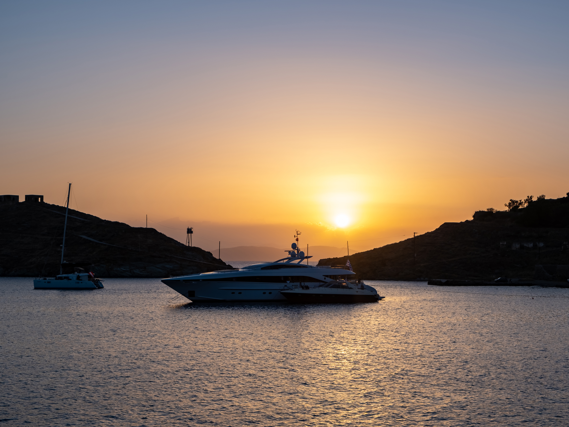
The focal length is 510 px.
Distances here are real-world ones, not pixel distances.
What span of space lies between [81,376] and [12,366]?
5.58m

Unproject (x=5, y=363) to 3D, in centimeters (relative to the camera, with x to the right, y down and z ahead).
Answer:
(-1664, 897, 3087)

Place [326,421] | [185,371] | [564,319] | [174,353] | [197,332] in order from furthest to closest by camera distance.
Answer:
1. [564,319]
2. [197,332]
3. [174,353]
4. [185,371]
5. [326,421]

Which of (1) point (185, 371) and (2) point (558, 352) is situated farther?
(2) point (558, 352)

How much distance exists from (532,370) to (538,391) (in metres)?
4.97

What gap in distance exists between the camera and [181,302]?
73506 millimetres

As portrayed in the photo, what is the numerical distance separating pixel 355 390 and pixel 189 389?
808 cm

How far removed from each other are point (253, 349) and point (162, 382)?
416 inches

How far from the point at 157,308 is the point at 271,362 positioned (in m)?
38.0

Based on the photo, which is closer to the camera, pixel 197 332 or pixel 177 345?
pixel 177 345

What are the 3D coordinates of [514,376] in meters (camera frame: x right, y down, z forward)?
(12.61, 8.94, 27.64)

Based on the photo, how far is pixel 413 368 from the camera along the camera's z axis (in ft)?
98.2

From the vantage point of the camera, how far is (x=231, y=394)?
79.4 feet

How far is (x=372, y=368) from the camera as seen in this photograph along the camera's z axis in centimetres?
2995

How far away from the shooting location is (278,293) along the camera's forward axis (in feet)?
223

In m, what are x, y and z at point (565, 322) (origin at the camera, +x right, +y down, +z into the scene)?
(28.29, 11.03, 50.71)

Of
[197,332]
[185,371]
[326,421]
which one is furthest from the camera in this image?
[197,332]

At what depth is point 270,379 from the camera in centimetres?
2718

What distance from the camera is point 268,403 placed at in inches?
896

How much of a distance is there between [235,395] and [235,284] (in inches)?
1718

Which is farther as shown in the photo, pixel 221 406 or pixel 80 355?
pixel 80 355

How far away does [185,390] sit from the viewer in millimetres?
24950

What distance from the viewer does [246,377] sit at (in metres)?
27.5
